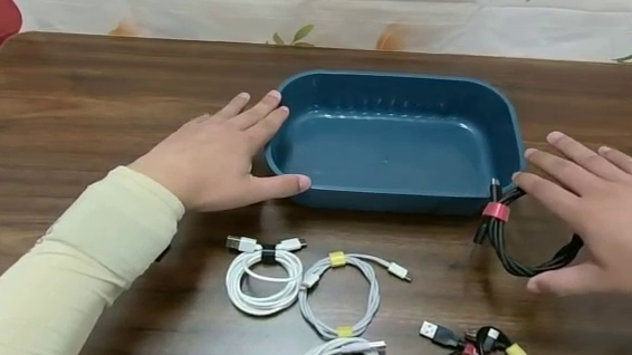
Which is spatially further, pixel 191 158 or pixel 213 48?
pixel 213 48

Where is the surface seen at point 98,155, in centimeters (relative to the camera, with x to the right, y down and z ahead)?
(-23.1, -2.7, 57.6)

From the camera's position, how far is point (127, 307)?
1.565ft

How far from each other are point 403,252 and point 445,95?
196mm

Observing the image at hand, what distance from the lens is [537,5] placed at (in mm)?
602

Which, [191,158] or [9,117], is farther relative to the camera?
[9,117]

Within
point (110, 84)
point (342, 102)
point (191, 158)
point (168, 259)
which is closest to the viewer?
point (191, 158)

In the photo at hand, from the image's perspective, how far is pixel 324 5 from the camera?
0.60 m

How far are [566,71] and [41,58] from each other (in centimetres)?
66.3

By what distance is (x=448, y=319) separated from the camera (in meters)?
0.47

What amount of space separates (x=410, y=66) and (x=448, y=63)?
2.12 inches

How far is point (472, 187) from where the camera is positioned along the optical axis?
505 mm

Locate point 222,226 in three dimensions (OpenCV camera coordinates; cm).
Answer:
(-9.2, 5.2, 52.9)

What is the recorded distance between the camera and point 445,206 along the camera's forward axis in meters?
0.49

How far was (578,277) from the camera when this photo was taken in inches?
14.83

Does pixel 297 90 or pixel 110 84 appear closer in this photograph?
pixel 297 90

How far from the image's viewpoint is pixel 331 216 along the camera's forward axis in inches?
20.77

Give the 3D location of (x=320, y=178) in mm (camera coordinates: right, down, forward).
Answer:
(5, 1, 533)

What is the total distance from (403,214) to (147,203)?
25.3 centimetres

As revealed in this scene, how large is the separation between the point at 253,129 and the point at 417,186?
0.17 metres

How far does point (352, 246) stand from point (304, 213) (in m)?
0.06

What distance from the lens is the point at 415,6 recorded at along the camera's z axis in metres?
0.61

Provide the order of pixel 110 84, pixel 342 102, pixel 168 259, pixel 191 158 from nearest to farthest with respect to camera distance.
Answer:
1. pixel 191 158
2. pixel 168 259
3. pixel 342 102
4. pixel 110 84
